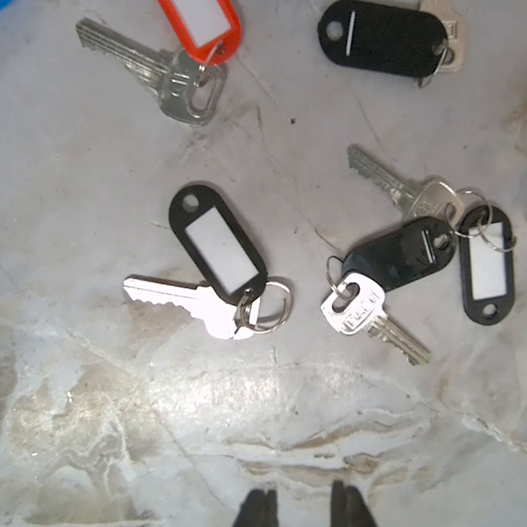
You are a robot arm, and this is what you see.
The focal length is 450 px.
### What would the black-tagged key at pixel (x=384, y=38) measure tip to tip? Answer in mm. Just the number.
48

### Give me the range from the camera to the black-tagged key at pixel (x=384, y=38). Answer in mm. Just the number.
167

